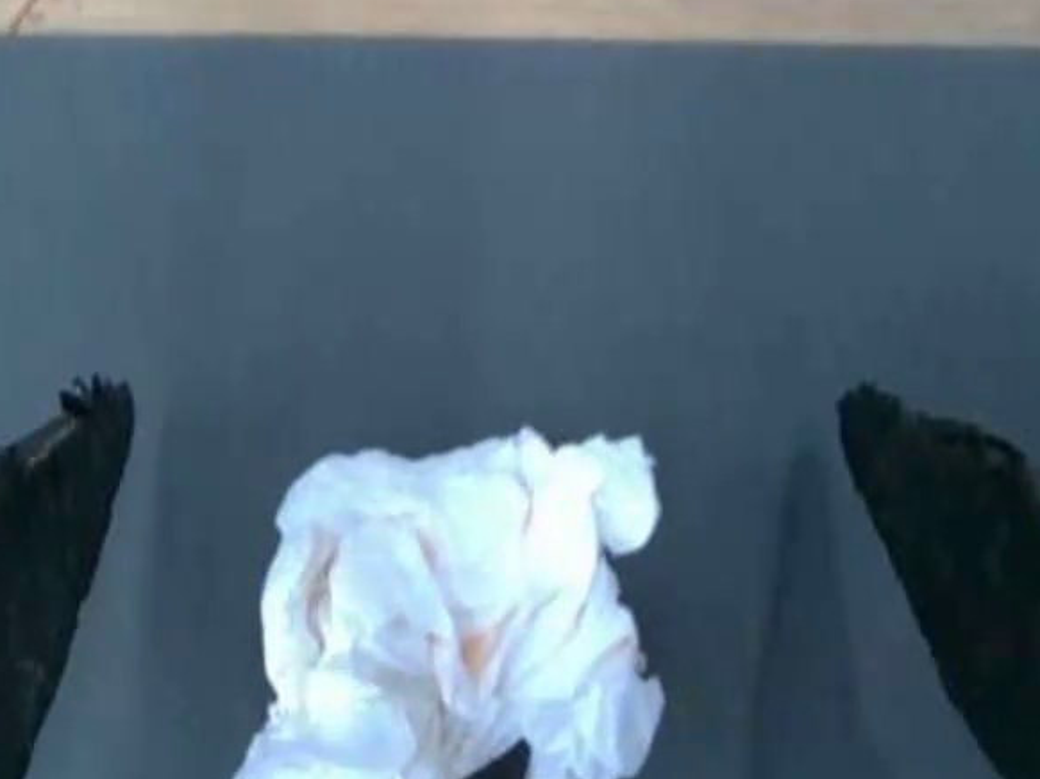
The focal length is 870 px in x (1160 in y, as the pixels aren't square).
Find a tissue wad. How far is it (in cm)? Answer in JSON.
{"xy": [452, 665], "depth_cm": 9.5}
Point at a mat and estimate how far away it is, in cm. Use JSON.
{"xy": [454, 217], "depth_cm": 13.8}
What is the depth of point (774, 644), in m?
0.119
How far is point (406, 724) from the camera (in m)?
0.098
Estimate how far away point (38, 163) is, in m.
0.142
